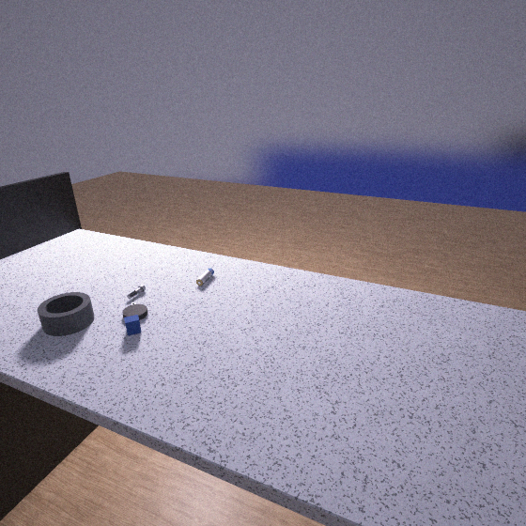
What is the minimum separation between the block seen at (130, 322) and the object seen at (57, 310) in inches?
3.6 in
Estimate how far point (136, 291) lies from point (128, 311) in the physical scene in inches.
3.7 in
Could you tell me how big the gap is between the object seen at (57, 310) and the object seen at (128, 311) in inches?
2.5 in
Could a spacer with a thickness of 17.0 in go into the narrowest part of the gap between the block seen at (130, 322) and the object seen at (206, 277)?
no
